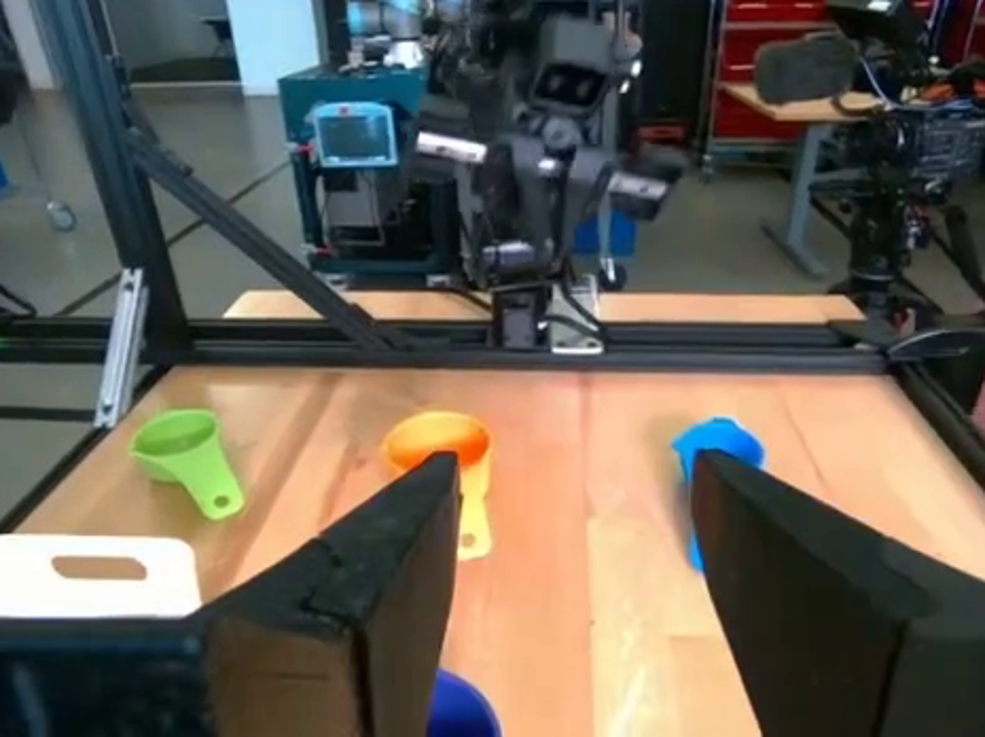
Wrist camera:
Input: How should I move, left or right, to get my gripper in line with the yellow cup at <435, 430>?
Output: left
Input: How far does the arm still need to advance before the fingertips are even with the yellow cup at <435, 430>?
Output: 15.1 inches
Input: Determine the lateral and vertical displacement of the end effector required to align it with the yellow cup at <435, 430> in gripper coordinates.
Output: 2.6 inches to the left and 7.2 inches down
